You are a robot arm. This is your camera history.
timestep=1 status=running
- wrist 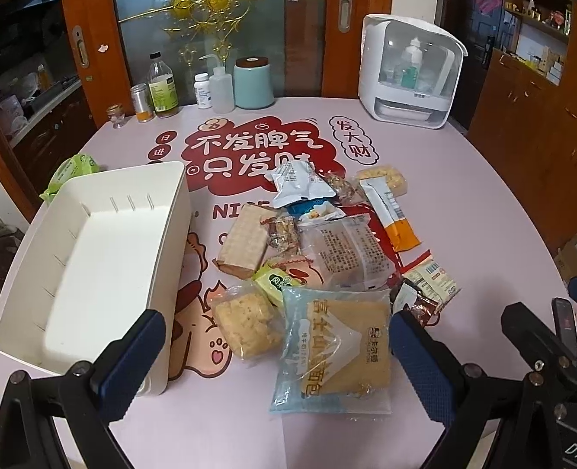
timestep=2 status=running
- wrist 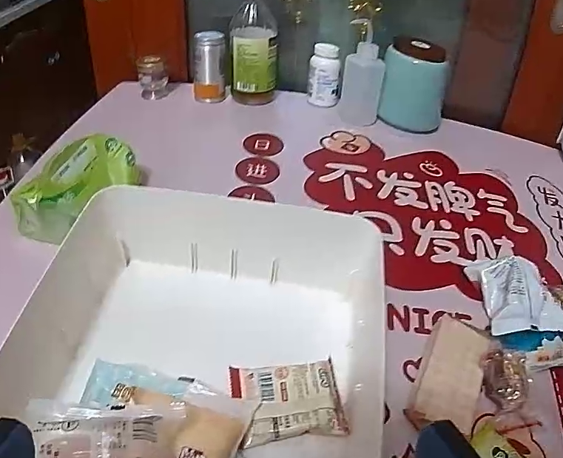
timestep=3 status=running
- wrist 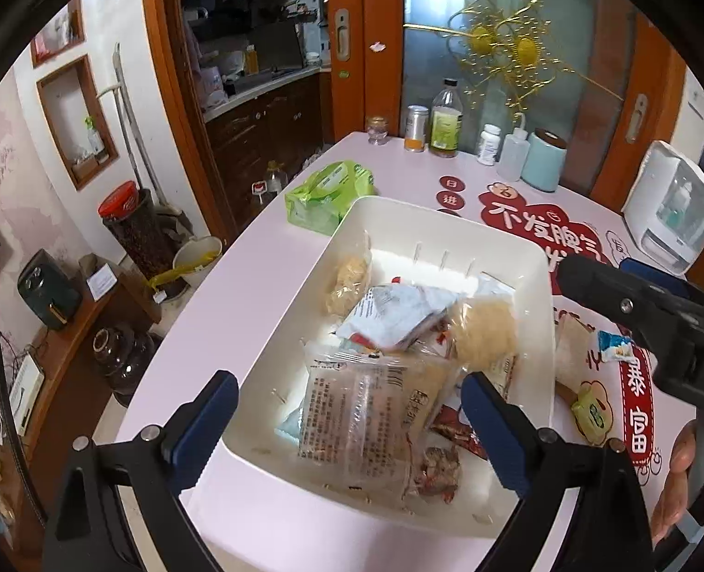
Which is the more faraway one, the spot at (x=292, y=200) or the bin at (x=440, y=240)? The spot at (x=292, y=200)
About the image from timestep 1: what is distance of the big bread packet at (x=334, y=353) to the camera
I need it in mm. ~248 mm
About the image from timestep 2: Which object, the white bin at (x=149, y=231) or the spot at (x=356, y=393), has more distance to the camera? The white bin at (x=149, y=231)
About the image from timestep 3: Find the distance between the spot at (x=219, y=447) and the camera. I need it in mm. ~232 mm
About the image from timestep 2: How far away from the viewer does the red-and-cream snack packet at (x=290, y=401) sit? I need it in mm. ~314 mm
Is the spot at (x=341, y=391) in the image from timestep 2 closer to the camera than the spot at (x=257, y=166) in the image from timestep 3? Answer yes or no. Yes
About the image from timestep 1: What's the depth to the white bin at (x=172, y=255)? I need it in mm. ~299 mm
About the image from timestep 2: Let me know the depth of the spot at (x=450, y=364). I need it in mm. ~357 mm
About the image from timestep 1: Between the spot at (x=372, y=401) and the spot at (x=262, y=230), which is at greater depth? The spot at (x=262, y=230)
